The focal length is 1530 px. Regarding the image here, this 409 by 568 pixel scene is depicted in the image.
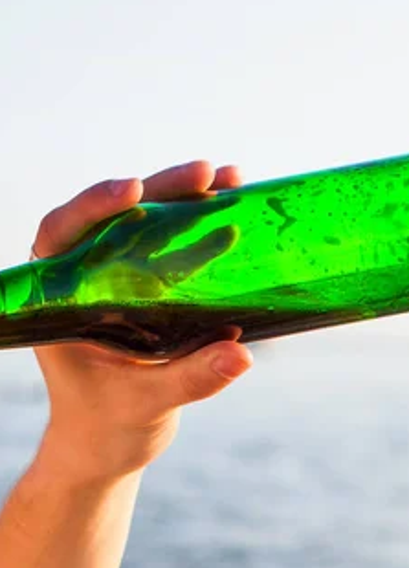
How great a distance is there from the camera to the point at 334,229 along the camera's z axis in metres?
1.92

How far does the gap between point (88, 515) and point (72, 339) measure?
0.77 ft

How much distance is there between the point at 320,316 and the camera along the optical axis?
1.92 metres

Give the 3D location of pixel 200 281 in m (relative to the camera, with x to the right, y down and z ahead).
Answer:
(0.00, 0.00, 1.99)

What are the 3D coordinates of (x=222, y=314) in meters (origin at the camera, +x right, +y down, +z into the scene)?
(0.02, 0.04, 1.97)

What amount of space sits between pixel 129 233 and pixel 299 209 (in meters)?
0.22

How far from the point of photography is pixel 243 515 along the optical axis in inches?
696

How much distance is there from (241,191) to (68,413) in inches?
14.0

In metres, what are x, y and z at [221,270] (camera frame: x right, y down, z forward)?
(0.02, -0.02, 1.98)

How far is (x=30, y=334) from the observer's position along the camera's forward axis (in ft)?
6.51

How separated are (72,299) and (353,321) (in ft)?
1.20

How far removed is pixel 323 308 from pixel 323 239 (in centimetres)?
9

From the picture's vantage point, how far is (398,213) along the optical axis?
1.91 m

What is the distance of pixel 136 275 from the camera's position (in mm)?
1993

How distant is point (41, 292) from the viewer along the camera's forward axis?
198cm

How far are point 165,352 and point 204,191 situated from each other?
8.9 inches

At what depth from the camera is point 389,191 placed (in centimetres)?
191

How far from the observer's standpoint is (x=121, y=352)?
6.42 feet
